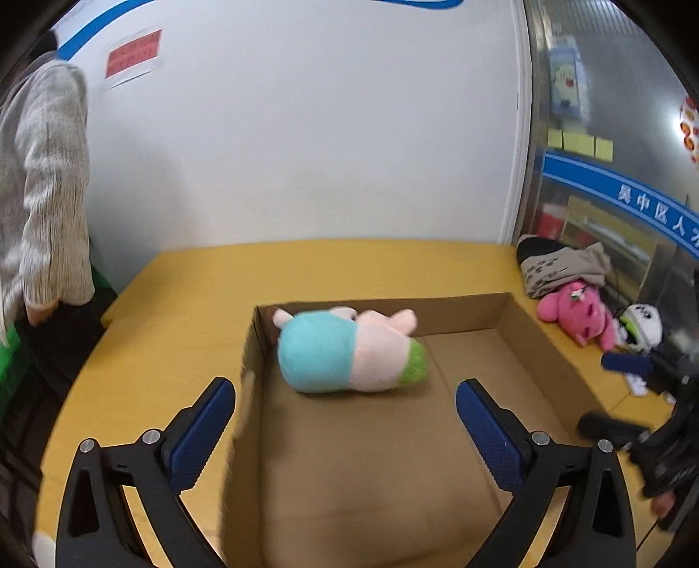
The yellow table at [184, 314]: how much farther than the plush pig at [350, 350]? Tell me briefly.
Something like 17.7 centimetres.
Point [411, 121]: how much farther than the pink plush at [577, 316]? Tell me briefly.
Something like 25.6 centimetres.
Point [385, 191]: how much farther than point [205, 185]? Tell me briefly.
Something like 12.7 centimetres.
Point [524, 135]: how much farther than the cardboard box at [546, 345]? Tell me briefly.
Something like 39.2 centimetres.
